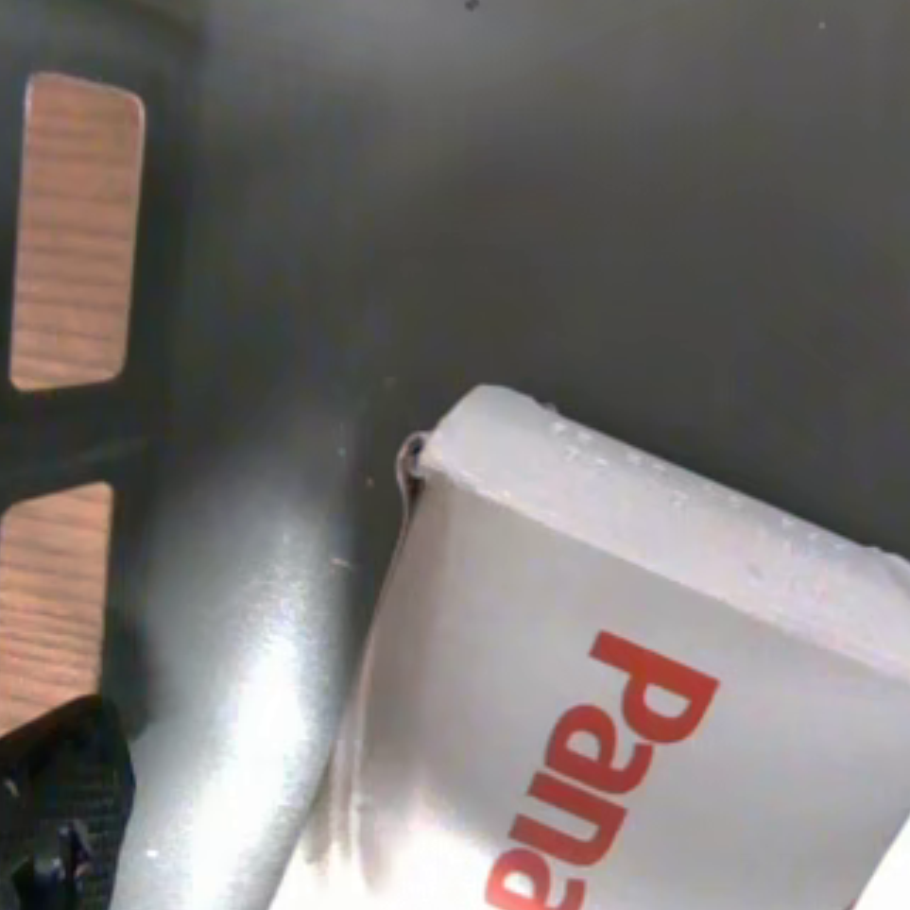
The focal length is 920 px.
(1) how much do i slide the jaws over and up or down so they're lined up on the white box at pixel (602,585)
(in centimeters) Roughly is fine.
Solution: 0cm right and 3cm up.
